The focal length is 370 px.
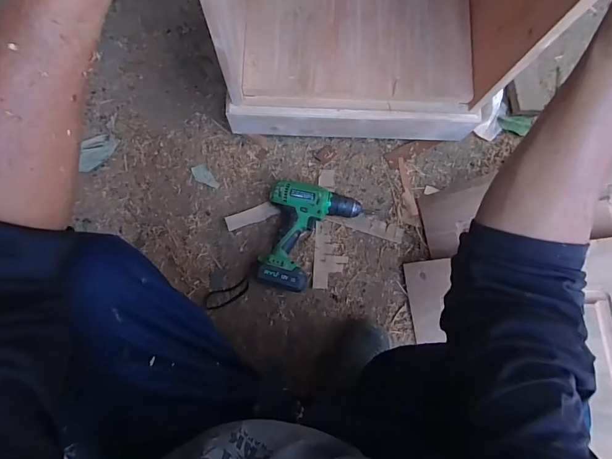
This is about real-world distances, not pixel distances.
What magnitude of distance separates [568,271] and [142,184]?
737 mm

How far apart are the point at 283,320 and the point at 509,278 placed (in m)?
0.495

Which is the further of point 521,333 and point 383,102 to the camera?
point 383,102

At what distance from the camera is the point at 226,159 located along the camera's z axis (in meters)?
0.781

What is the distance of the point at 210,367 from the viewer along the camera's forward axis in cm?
42.1

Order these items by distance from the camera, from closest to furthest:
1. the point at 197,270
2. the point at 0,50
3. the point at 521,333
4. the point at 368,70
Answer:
the point at 0,50
the point at 521,333
the point at 368,70
the point at 197,270

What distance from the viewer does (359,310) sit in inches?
29.33

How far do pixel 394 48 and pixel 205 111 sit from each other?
407 mm

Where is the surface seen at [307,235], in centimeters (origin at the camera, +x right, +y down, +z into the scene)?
(0.4, 1.4, 76.6)

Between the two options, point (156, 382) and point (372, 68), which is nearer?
point (156, 382)

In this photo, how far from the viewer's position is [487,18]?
64.8cm

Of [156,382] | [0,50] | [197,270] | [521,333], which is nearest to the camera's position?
[0,50]

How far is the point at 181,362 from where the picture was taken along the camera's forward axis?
39.6 cm

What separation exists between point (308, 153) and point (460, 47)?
1.144ft

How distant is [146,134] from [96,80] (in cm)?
17.3

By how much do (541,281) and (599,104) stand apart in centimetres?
14.0

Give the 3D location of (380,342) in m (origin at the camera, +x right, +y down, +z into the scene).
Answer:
(0.140, 0.214, 0.700)

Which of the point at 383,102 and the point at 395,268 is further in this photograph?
the point at 395,268

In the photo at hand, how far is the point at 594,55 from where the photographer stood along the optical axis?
0.273 m

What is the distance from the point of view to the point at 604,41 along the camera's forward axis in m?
0.267

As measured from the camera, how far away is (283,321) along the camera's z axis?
73.7 cm

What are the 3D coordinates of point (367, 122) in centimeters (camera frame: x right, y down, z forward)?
(11.7, -20.4, 70.3)

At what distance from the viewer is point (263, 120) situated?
2.327 ft
